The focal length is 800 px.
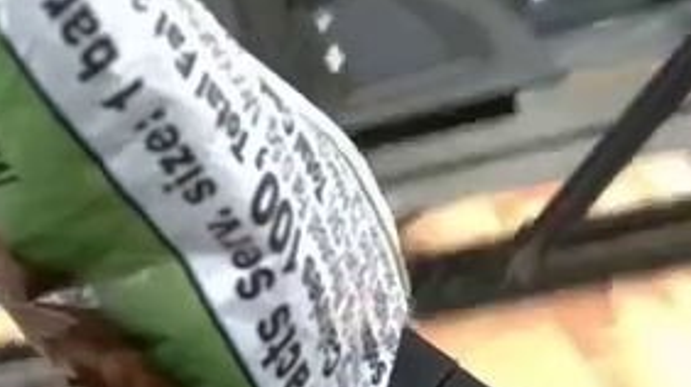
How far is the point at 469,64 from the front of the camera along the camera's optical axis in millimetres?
1037

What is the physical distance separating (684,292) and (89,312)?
2.266 feet

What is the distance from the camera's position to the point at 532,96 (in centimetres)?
99.3

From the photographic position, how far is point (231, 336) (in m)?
0.06

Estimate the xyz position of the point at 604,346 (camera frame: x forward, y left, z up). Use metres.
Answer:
(0.645, -0.188, -0.114)

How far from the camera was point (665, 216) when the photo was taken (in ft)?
2.47

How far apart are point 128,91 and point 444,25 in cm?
116.1

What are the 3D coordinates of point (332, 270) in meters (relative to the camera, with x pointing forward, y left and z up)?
(0.069, 0.001, -0.007)

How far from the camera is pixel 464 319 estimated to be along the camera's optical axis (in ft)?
2.32

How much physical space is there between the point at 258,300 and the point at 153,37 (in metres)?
0.02

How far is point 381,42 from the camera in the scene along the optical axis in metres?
1.17

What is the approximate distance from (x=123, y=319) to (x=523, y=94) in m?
0.96

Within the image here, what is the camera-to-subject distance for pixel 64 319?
5.8 cm

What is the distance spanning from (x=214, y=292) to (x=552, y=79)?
0.97 meters

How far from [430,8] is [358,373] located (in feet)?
4.05

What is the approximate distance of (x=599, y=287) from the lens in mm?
711

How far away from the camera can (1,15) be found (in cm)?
4.8

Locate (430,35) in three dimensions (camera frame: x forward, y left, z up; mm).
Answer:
(1160, -113, 224)
